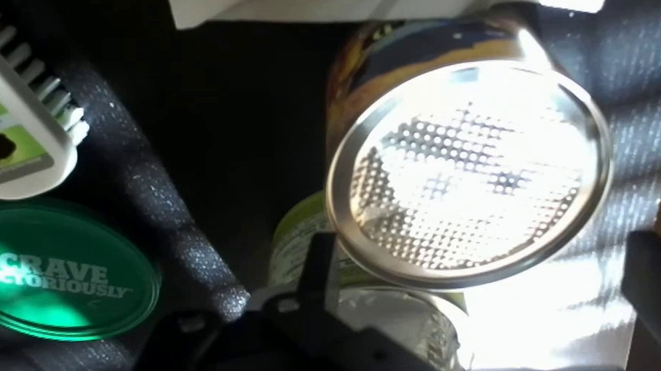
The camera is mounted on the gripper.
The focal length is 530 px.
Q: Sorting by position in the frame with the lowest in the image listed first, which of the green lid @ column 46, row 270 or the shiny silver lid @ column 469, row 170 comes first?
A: the green lid
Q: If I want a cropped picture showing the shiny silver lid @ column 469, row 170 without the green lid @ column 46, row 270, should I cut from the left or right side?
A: left
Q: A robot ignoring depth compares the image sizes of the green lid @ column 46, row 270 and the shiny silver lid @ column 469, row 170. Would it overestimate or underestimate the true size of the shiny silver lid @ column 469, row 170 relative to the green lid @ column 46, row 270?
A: overestimate
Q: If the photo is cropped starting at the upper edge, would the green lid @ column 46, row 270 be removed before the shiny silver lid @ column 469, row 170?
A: no
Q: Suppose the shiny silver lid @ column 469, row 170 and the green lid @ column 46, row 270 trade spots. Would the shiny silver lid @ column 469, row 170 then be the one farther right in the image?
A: no
